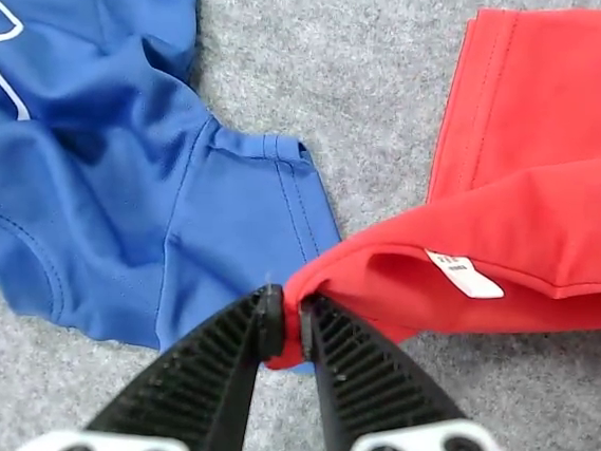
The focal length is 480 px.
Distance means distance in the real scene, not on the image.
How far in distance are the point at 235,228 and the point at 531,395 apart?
14.8 cm

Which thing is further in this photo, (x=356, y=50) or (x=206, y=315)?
(x=356, y=50)

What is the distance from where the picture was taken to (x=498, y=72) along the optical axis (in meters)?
0.20

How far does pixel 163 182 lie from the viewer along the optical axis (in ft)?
0.71

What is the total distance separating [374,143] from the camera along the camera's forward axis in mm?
222

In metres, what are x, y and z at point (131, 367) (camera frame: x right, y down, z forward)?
(-0.075, 0.063, 0.216)

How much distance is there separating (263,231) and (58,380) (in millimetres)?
112

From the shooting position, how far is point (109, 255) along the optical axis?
190 millimetres

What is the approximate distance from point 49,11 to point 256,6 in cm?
9.2

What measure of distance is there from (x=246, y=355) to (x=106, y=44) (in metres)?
0.16

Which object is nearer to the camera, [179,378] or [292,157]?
[179,378]

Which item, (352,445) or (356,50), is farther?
(356,50)

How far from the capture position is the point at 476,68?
0.672 ft

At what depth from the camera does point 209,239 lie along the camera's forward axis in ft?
0.71

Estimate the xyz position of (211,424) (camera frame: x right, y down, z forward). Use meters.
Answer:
(-0.015, 0.034, 0.084)

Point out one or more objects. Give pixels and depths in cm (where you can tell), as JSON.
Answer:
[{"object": "blue shirt", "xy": [104, 156], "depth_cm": 21.5}, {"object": "white label", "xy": [463, 276]}]

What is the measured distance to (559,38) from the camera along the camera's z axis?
0.654ft

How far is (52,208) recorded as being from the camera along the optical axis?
19.5 cm
